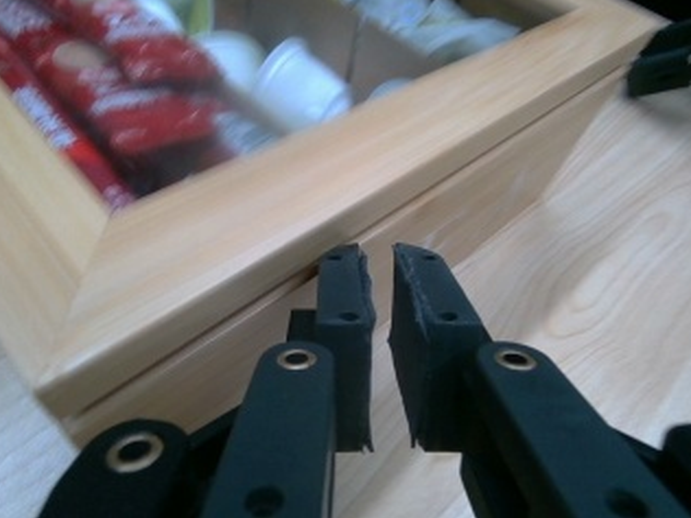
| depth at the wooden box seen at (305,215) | 3.7 in |
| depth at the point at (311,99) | 7.1 in |
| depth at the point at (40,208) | 3.2 in |
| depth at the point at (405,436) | 6.3 in |
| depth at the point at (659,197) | 10.7 in |
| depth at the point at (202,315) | 3.2 in |
